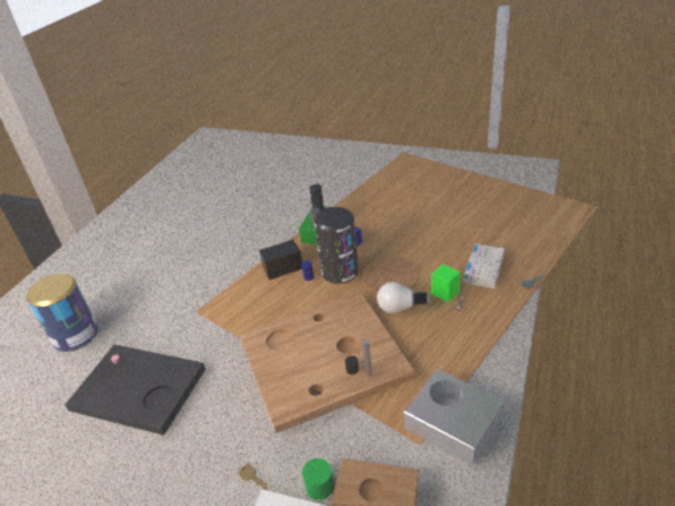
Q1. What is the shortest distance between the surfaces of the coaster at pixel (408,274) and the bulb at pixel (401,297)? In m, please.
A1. Approx. 0.015 m.

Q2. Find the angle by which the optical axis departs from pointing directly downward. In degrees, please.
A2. Approx. 52°.

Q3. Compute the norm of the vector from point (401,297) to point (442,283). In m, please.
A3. Approx. 0.075 m.

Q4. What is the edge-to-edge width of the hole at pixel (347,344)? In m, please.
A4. Approx. 0.035 m.

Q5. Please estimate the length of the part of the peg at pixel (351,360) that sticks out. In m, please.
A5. Approx. 0.019 m.

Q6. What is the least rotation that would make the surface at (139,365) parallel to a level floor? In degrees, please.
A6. Approx. 0°.

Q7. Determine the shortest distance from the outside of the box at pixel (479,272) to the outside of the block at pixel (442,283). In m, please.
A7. Approx. 0.024 m.

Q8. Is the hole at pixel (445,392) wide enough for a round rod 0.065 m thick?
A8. No.

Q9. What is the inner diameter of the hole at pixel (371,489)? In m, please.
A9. Approx. 0.029 m.

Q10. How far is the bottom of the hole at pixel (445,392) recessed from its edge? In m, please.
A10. Approx. 0.035 m.

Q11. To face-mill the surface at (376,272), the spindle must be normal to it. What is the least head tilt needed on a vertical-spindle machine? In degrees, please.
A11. Approx. 0°.

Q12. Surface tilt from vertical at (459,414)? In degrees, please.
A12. Approx. 90°.

